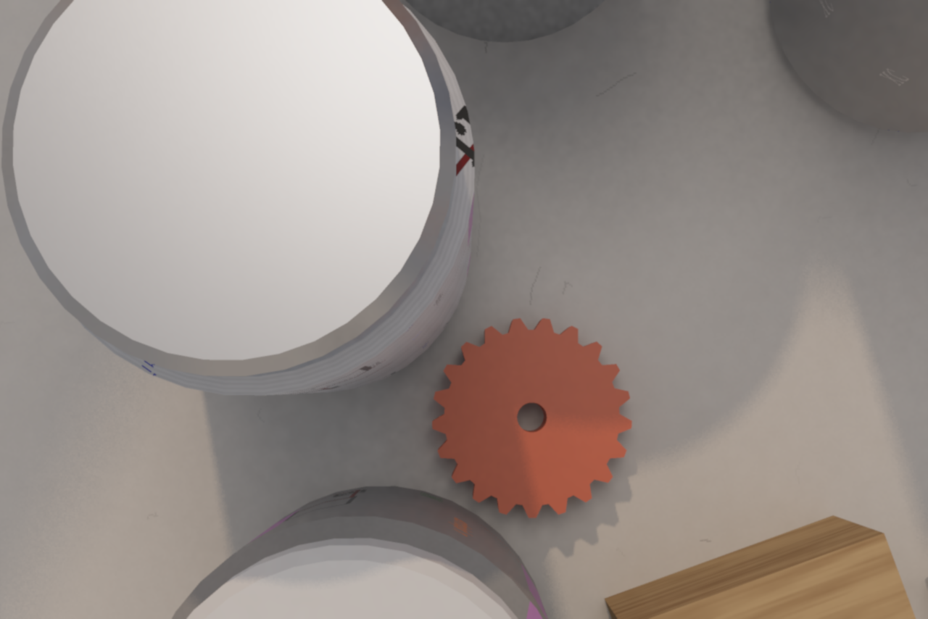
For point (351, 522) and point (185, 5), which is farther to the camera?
point (351, 522)

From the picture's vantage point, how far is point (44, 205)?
19.9 cm

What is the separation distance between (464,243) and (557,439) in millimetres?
104

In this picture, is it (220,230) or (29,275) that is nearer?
(220,230)

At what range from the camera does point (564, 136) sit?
343 mm

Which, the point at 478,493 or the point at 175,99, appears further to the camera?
the point at 478,493

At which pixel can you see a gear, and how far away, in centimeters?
(564,428), 32.7 centimeters

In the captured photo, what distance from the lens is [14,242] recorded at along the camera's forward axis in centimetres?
34.2

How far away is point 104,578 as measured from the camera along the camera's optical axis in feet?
1.110

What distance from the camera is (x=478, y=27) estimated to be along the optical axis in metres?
0.317

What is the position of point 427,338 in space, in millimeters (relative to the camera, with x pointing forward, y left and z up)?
(295, 7, -5)

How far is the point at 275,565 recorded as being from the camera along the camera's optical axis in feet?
0.776

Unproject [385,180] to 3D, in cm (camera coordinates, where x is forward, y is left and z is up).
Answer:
(19.9, 1.0, 1.6)

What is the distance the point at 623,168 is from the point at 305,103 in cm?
15.3

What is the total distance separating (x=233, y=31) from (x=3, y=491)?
17.2 centimetres

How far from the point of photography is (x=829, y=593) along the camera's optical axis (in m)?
0.297

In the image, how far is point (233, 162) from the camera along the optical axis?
199mm

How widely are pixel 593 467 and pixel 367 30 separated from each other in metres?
0.148
